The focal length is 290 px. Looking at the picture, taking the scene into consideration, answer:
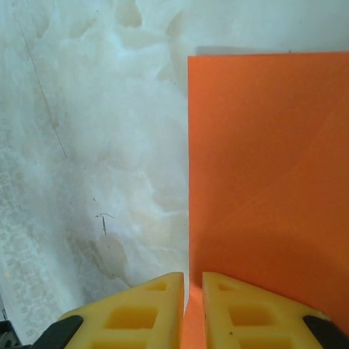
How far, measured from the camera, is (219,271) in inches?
3.35

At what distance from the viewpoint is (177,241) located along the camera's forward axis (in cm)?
10.1

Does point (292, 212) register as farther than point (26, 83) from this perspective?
No

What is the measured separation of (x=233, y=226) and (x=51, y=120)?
0.411ft

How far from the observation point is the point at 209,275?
84mm

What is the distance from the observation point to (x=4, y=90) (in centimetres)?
21.3

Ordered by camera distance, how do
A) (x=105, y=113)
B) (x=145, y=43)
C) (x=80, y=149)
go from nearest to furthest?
(x=145, y=43)
(x=105, y=113)
(x=80, y=149)

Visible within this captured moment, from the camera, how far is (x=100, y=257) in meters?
0.156

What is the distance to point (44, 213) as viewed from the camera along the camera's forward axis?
21.3 cm

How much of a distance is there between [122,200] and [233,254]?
0.059 m

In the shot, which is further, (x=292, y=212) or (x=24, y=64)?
(x=24, y=64)

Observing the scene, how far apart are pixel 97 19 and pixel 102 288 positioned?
13.5 centimetres

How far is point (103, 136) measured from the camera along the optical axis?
0.122 m

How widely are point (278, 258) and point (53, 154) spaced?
0.470 ft

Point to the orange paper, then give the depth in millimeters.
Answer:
(288, 181), 63 millimeters

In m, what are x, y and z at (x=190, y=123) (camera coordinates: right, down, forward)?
(0.005, -0.014, 0.081)

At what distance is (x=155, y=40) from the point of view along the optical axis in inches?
3.39

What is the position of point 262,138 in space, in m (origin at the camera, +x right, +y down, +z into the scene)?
(0.020, -0.008, 0.065)
